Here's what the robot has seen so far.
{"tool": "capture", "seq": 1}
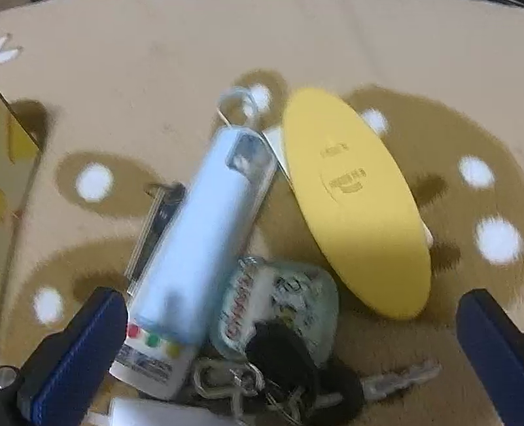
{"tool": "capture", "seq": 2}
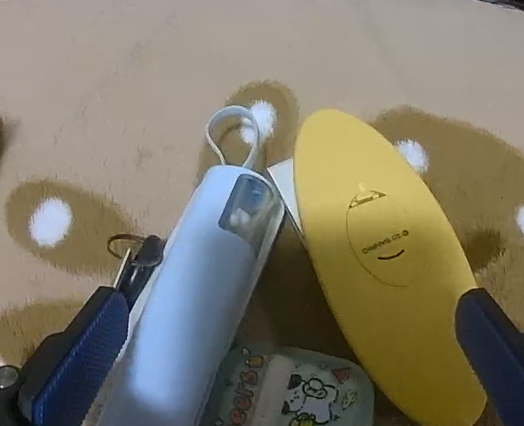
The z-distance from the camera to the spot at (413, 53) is 22.5 cm.
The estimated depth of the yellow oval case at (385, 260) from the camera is 13.8 cm.
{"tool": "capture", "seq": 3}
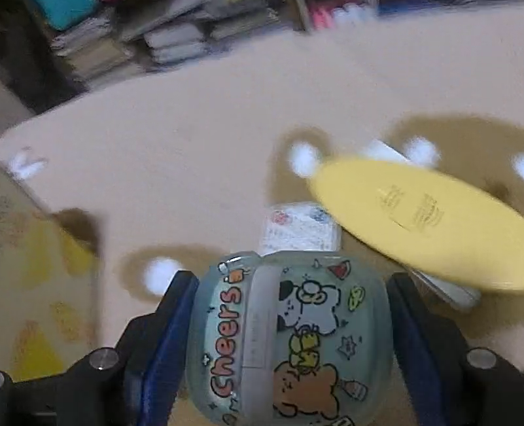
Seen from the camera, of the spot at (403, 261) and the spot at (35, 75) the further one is the spot at (35, 75).
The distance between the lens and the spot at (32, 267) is 20.3 cm.
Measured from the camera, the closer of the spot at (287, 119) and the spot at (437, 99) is the spot at (437, 99).
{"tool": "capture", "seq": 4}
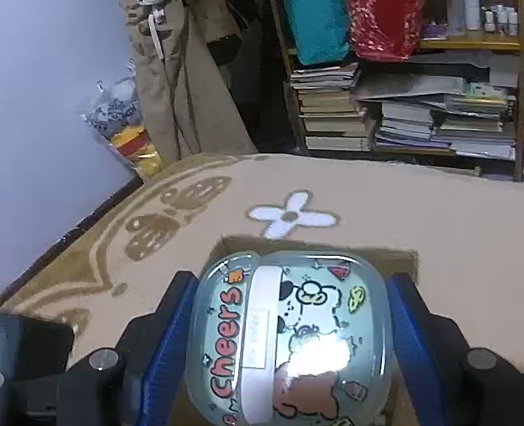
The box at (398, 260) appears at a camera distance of 24.1 cm.
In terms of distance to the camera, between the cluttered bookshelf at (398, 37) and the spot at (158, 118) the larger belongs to the spot at (158, 118).
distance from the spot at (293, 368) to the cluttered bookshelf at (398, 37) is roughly 93.6 cm
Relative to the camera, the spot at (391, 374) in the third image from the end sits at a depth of 12.2 cm.
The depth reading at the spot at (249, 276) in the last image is 11.1 cm.
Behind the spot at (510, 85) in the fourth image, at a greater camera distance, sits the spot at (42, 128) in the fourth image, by 21.9 cm.
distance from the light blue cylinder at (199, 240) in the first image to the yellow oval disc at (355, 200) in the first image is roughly 7.6 cm
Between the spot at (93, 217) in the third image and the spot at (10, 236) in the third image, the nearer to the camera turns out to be the spot at (10, 236) in the third image.
